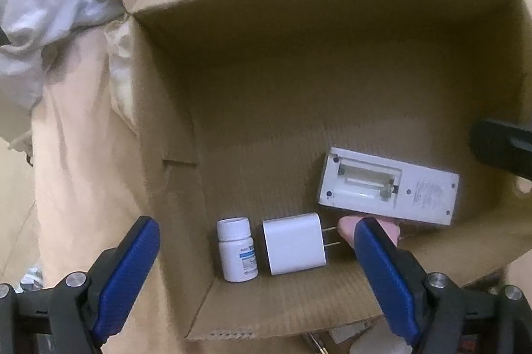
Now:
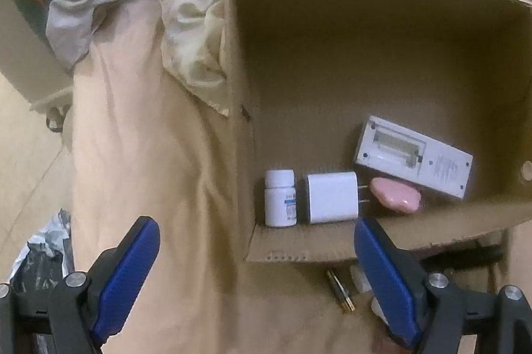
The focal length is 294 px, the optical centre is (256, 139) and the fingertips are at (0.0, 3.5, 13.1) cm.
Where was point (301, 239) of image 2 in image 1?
[255, 302]
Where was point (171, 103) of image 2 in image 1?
[121, 147]
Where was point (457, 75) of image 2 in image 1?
[436, 80]
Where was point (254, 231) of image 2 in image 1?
[210, 289]
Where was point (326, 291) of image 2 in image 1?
[296, 344]
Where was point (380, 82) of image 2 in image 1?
[343, 101]
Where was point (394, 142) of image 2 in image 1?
[363, 173]
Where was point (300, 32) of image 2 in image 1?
[244, 55]
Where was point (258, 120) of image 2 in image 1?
[205, 163]
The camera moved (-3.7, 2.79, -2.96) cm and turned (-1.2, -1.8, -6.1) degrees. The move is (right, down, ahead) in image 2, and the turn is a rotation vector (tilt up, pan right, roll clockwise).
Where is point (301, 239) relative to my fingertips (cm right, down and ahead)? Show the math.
Match in image 1: (255, 302)
Lens distortion: too large to triangulate
Estimated depth ~ 19.6 cm
Right of the camera ~ 3.1 cm
Down from the camera ~ 7.0 cm
From the fingertips = (right, down, depth) - fingertips = (3.1, 7.0, 19.6) - (0.0, 3.5, 13.1) = (3.1, 3.5, 6.5) cm
Between the fingers? no
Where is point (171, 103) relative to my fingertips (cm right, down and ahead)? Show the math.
Match in image 1: (121, 147)
Lens distortion: too large to triangulate
Estimated depth ~ 31.5 cm
Right of the camera ~ -9.5 cm
Down from the camera ~ -4.1 cm
From the fingertips = (right, down, depth) - fingertips = (-9.5, -4.1, 31.5) - (0.0, 3.5, 13.1) = (-9.5, -7.6, 18.4) cm
Between the fingers? no
